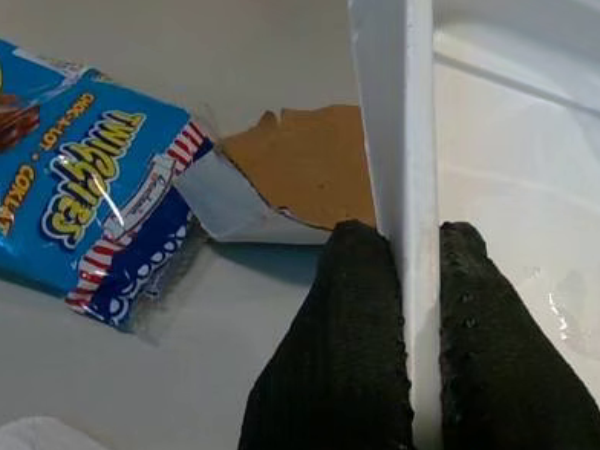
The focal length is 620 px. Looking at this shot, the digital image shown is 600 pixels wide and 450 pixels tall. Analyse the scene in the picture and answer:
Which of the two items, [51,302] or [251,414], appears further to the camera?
[51,302]

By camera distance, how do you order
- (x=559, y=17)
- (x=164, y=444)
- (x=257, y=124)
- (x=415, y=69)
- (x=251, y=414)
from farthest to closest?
(x=257, y=124) → (x=164, y=444) → (x=559, y=17) → (x=415, y=69) → (x=251, y=414)

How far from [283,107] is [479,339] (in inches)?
11.38

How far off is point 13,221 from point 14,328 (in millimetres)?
37

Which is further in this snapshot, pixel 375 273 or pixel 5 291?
pixel 5 291

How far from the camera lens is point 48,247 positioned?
0.22 meters

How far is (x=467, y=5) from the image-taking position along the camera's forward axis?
14.0cm

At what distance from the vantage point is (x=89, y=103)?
26.3 centimetres

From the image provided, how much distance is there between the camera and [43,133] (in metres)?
0.25

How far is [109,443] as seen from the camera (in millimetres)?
175

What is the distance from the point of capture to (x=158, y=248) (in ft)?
0.78

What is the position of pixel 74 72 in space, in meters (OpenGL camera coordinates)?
(-0.098, 0.067, -0.279)

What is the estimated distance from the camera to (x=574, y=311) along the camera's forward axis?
5.07 inches

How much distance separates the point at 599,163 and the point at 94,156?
181 millimetres

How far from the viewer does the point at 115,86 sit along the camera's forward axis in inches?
10.85

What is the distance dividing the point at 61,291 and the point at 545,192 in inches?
6.44

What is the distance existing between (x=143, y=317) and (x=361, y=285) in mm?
171

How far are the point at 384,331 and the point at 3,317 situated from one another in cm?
18.7

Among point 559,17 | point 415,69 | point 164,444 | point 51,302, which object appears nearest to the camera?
point 415,69

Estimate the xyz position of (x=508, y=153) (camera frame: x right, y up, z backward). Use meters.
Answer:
(0.049, 0.017, -0.141)

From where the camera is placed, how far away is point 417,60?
89mm

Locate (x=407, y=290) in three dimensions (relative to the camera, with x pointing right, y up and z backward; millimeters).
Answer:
(13, -8, -73)
